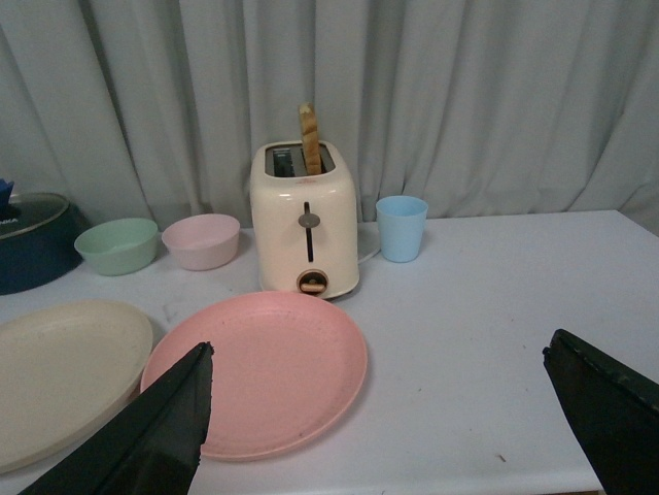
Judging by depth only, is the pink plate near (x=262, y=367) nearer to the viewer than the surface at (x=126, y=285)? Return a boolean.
true
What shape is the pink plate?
The pink plate is round.
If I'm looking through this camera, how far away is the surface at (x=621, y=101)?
approximately 658 millimetres
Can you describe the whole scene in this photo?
A white table holds two large plates, two small bowls, a blue cup, a cream toaster and a dark pot at the left edge. Pale grey curtains hang behind the table. Two black gripper fingers reach in from the lower left and right.
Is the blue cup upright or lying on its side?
The blue cup is standing upright.
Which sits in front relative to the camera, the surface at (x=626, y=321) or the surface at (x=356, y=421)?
the surface at (x=356, y=421)
